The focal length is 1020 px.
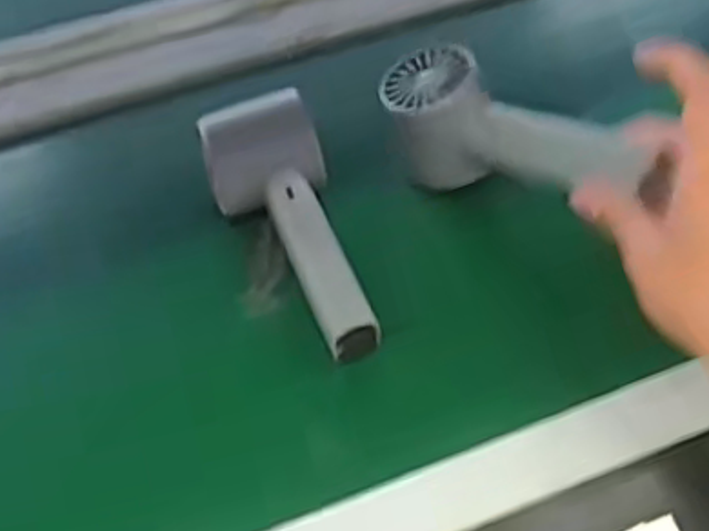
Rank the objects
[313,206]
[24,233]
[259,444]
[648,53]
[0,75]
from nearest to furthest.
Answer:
[648,53] < [313,206] < [0,75] < [24,233] < [259,444]

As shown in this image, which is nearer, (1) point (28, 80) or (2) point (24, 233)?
(1) point (28, 80)

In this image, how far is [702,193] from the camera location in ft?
1.383

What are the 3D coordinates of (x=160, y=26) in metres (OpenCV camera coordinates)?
(-0.122, -0.151, 0.650)

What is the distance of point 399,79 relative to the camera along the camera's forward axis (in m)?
0.544

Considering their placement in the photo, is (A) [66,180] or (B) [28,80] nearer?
(B) [28,80]

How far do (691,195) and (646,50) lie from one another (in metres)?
0.070

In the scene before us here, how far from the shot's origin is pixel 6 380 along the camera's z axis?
71.1 cm

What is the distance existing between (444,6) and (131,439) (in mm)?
386

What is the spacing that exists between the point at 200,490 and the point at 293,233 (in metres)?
0.346

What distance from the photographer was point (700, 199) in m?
0.421

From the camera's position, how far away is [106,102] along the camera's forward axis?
0.631 meters

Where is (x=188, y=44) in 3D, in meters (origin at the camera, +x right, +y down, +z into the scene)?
(-0.106, -0.140, 0.652)

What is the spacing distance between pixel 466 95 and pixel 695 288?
165 mm

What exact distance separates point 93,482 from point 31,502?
1.79 inches

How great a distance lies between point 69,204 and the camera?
2.354 ft

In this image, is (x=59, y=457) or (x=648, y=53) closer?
(x=648, y=53)

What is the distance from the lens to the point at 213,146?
527 millimetres

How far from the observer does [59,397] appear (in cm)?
73.3

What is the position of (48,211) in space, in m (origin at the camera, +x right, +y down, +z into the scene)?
(-0.211, -0.037, 0.708)

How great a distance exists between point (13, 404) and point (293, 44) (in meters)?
0.316

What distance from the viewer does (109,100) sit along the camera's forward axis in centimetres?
63.1

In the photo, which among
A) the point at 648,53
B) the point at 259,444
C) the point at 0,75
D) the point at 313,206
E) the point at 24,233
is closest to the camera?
the point at 648,53
